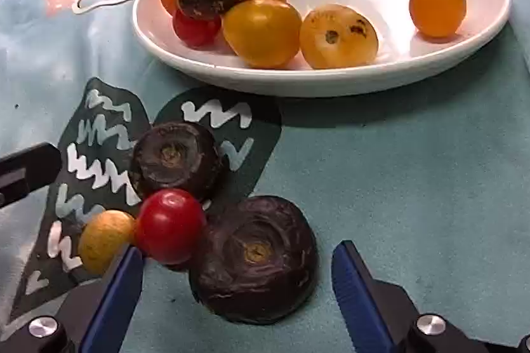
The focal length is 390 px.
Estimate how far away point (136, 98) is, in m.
0.232
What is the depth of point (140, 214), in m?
0.145
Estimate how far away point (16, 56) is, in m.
0.329
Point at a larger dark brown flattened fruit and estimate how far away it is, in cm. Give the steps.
Location: (254, 266)
Opposite edges: (231, 321), (286, 199)
Size in pixels = sqrt((286 - 231)**2 + (321 - 199)**2) = 134 px
Physical size ~ 4.7 cm
Distance from the camera = focal length * physical size / size in pixels = 390 * 4.7 / 134 = 13.7 cm
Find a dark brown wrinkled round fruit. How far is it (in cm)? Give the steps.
Location: (175, 157)
Opposite edges: (131, 157), (227, 163)
Size in pixels = sqrt((227 - 131)**2 + (163 - 157)**2) = 96 px
Physical size ~ 4.4 cm
Distance from the camera = focal length * physical size / size in pixels = 390 * 4.4 / 96 = 17.9 cm
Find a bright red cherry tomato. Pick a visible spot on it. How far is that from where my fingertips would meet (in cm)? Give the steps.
Where the fingertips would meet: at (243, 258), depth ~ 12.9 cm
Bright red cherry tomato: at (170, 225), depth ~ 13.9 cm
Forward = object depth - fingertip depth = 13.9 - 12.9 = 1.0 cm
Right of the fingertips ~ -2.6 cm
Down from the fingertips ~ -0.9 cm
Distance = sqrt(forward**2 + right**2 + down**2) = sqrt(1.0**2 + (-2.6)**2 + (-0.9)**2) = 2.9 cm
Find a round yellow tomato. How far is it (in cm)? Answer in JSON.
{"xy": [263, 32], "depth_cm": 18.8}
